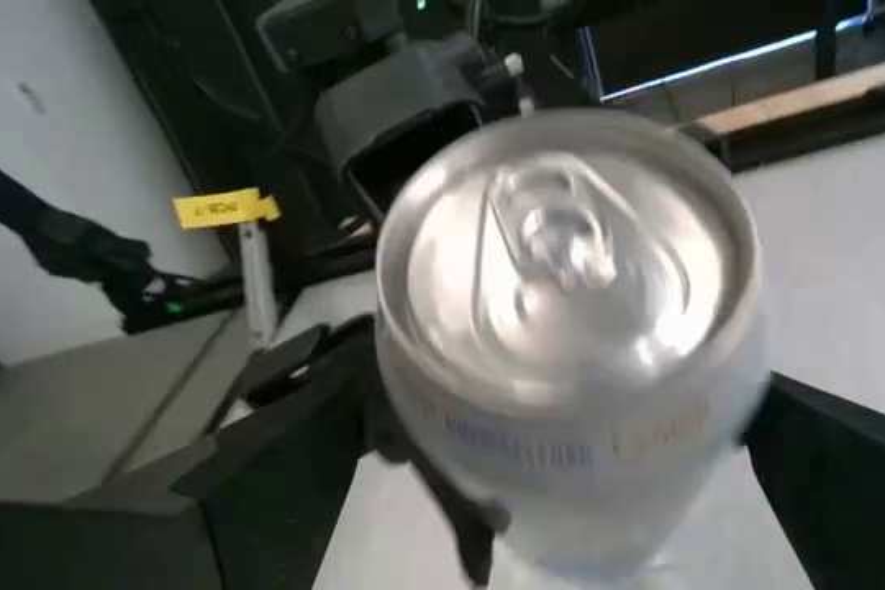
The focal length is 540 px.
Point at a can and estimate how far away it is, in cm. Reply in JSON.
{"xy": [572, 351], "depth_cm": 7.6}
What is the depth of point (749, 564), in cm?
25.8
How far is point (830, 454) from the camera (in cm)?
7.9
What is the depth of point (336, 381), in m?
0.10
